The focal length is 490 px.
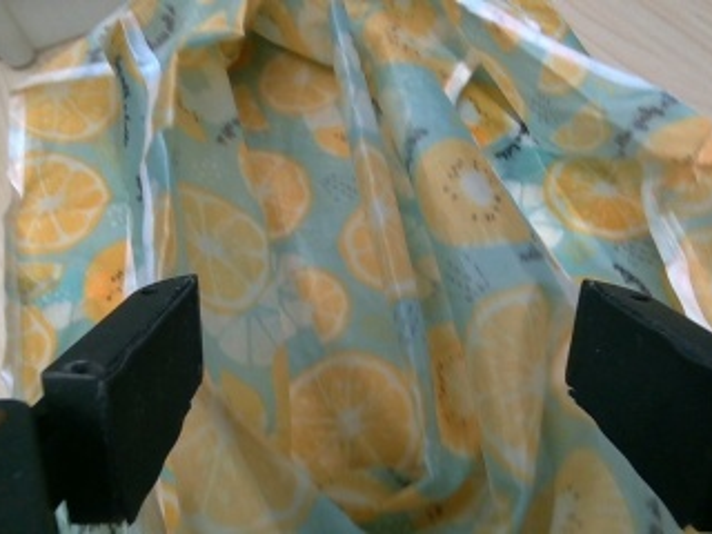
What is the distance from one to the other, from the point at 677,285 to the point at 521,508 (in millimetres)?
119

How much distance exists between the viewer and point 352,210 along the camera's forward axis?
0.219 meters

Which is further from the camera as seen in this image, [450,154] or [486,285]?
[450,154]

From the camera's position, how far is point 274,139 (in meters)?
0.238

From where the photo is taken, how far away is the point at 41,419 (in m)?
0.061

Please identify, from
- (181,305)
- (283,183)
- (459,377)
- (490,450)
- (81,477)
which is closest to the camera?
(81,477)

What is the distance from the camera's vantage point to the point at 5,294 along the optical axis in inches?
7.45

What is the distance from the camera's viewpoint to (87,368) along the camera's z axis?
0.203ft

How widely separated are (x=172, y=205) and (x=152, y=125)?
33mm

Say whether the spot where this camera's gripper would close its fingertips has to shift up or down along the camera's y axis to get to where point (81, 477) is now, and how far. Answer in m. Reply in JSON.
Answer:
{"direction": "down", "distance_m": 0.021}

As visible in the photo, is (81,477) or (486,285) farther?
(486,285)

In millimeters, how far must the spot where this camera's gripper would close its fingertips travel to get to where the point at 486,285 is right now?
48

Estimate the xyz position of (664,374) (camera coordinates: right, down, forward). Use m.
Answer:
(0.046, 0.016, 0.074)

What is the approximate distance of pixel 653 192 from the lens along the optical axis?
0.674 ft

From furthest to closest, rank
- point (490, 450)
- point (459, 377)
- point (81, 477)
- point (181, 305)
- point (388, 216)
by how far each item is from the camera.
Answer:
point (388, 216) > point (459, 377) > point (490, 450) > point (181, 305) > point (81, 477)

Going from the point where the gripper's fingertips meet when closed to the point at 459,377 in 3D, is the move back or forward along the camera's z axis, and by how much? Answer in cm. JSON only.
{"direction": "forward", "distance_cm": 4.7}

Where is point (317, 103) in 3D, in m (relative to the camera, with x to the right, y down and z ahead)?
(-0.020, -0.084, 0.247)

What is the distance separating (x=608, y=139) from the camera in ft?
0.677

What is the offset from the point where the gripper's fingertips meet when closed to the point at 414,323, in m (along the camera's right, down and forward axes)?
(0.016, 0.013, 0.057)

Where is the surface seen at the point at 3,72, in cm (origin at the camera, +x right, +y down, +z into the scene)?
(-19.3, -10.6, 25.4)

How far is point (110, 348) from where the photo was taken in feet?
0.217

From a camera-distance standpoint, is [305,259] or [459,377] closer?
[459,377]

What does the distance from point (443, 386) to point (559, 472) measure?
0.041m

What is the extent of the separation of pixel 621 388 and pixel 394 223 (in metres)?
0.115

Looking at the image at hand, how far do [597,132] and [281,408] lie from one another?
17.1 centimetres

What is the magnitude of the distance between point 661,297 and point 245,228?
165mm

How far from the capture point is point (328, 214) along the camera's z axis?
8.58 inches
